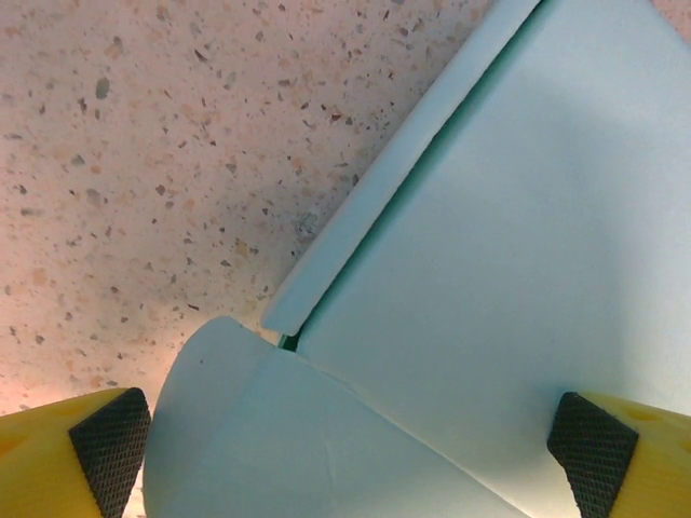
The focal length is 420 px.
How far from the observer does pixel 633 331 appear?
0.320ft

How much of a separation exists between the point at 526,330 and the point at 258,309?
0.07m

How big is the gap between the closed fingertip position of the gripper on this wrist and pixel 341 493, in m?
0.03

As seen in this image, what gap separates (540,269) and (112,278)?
10.8 centimetres

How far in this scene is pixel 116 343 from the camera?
11.5 centimetres

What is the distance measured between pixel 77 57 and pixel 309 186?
0.223 feet

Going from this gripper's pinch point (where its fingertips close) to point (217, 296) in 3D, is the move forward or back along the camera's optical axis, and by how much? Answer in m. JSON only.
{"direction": "forward", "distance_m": 0.025}

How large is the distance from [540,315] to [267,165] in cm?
8.0

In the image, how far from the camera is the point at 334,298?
0.330ft

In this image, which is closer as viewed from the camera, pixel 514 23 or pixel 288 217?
pixel 514 23

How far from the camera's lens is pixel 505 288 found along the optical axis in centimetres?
9.1

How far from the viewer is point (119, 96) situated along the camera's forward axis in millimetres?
110

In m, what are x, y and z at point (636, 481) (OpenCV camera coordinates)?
(0.048, 0.037, 0.069)

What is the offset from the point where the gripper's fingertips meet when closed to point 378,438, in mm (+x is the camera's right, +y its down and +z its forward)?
(7, 11, 12)

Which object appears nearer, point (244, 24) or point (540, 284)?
point (540, 284)

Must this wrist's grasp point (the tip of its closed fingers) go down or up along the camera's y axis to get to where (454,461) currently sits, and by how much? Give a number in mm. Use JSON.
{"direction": "down", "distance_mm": 20}

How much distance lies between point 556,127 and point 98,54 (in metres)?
0.12

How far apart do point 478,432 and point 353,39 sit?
114 millimetres

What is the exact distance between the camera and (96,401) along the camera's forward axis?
0.08 meters

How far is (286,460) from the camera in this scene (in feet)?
0.33

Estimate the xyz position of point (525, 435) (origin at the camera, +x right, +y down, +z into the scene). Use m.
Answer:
(0.049, 0.049, 0.115)

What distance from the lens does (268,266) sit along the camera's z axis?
120 mm

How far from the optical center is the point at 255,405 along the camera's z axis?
9.7 cm

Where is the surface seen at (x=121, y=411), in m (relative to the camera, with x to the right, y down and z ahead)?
(-0.045, 0.031, 0.084)
